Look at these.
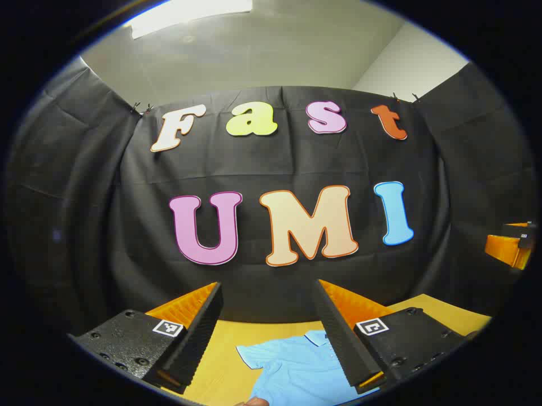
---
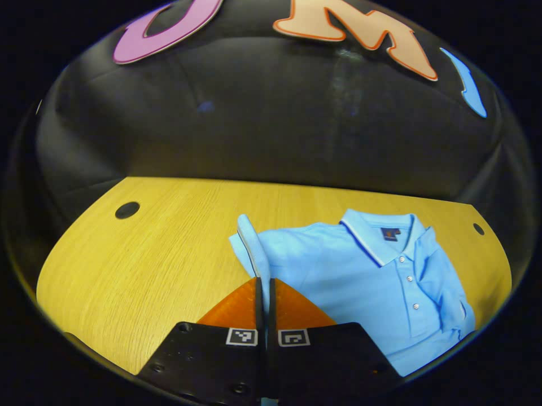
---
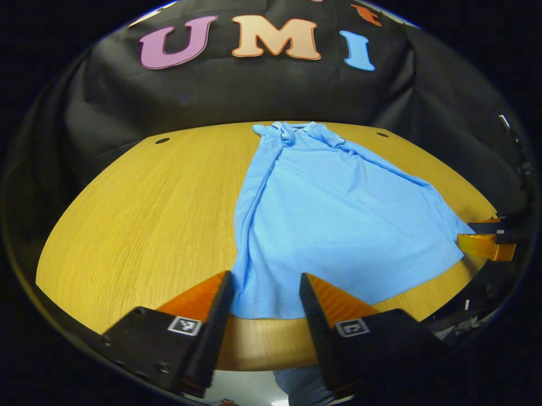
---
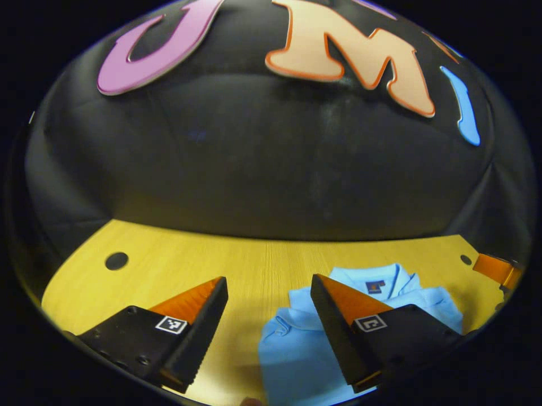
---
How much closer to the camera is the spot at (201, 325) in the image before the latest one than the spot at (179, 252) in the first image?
52.7cm.

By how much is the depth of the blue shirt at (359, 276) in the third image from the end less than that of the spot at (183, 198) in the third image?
5.7cm.

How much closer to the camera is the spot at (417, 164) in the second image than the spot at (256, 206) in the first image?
33.8cm.

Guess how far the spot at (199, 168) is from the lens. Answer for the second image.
31.5cm.

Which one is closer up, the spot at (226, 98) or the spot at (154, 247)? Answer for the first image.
The spot at (154, 247).

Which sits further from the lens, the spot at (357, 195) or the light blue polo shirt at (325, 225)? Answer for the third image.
The spot at (357, 195).

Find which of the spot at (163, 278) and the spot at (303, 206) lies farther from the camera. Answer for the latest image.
The spot at (303, 206).

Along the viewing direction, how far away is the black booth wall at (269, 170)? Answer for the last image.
25.3cm.

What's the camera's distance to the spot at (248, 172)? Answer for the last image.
25.3cm.

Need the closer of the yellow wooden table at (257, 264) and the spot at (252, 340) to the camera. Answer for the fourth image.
The spot at (252, 340).

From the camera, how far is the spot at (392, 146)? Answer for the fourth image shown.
23.9cm.

